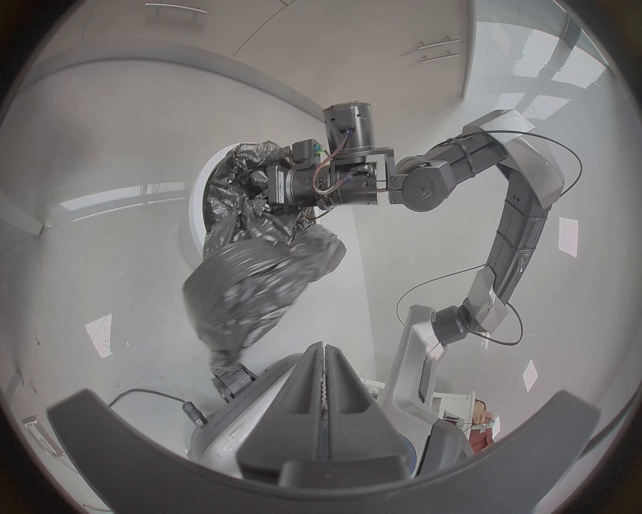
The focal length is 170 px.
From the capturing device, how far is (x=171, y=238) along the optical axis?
0.992ft

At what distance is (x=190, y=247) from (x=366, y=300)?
1.013m

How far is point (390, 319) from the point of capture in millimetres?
1080

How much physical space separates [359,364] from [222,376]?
96.3 cm

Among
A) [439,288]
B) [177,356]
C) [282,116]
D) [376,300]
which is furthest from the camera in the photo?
[376,300]

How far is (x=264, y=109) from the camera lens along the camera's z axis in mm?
533

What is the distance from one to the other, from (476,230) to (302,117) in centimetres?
104.8

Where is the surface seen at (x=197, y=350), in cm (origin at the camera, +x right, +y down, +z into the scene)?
(-28.9, 21.7, 31.6)

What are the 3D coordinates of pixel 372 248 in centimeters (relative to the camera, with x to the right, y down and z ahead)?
(30.8, -5.4, 102.6)

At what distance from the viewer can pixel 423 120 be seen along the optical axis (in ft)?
2.170

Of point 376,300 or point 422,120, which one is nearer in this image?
point 422,120

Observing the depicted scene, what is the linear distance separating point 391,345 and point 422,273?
60.7 centimetres

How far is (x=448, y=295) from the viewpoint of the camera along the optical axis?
829mm

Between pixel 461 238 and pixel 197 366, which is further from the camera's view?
pixel 461 238

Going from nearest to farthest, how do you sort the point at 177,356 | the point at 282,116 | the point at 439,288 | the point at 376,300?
the point at 177,356
the point at 282,116
the point at 439,288
the point at 376,300

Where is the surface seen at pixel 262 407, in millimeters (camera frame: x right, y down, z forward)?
(-98, 250, 220)

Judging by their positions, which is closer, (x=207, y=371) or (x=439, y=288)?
(x=207, y=371)

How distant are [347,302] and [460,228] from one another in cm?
70.2

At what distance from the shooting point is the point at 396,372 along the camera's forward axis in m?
0.240

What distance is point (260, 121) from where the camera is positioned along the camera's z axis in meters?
0.522

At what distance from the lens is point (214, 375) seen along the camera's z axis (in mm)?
310

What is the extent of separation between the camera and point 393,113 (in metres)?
0.728

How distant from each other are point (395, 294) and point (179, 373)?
107.9 cm
